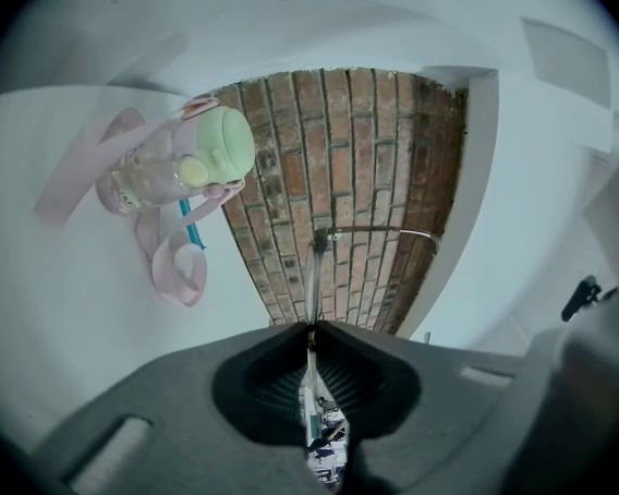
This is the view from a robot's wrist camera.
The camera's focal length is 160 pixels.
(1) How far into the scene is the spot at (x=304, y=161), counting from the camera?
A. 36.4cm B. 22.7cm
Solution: A
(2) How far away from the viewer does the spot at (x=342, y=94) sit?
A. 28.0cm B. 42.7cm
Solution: A
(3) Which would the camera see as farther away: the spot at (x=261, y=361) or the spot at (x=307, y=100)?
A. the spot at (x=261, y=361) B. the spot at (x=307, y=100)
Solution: B
